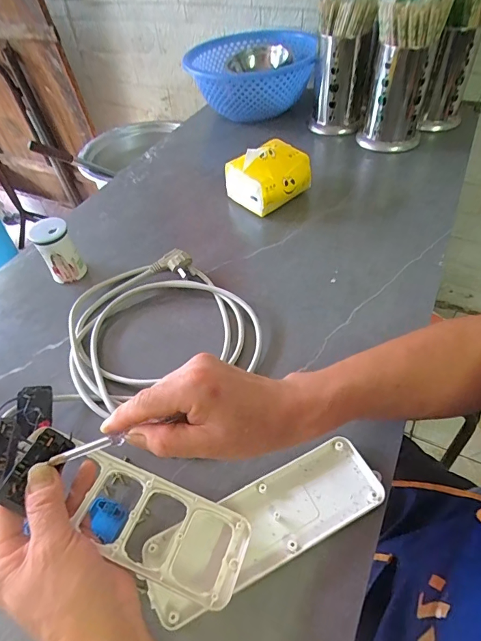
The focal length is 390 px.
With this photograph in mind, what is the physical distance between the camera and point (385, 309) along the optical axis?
47.8cm

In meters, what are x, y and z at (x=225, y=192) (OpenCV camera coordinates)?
(-0.026, -0.219, 0.661)

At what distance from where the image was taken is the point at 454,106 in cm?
75.7

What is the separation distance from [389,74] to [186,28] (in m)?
0.586

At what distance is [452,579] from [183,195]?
0.626 metres

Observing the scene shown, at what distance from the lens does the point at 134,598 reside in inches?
10.50

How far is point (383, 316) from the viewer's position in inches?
18.57

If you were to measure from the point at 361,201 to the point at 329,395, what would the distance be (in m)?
0.440

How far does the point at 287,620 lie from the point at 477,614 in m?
0.137

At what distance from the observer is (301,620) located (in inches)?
11.41

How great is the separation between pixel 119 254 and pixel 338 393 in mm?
429

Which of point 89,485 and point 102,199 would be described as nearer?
point 89,485

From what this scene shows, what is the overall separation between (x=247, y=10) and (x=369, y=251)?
2.300 feet

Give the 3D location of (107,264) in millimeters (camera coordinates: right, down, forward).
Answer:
(-201, -85, 584)

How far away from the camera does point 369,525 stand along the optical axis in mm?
324

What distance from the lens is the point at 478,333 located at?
0.321 meters

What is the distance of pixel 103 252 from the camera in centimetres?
59.9

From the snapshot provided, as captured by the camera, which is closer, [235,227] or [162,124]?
[235,227]

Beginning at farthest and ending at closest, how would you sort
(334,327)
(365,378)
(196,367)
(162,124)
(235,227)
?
(162,124)
(235,227)
(334,327)
(365,378)
(196,367)

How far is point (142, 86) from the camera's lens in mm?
1121

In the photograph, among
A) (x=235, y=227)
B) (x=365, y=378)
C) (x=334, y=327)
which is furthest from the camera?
(x=235, y=227)

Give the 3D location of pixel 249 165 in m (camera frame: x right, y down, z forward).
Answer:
(0.014, -0.232, 0.576)

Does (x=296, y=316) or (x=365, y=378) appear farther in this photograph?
(x=296, y=316)
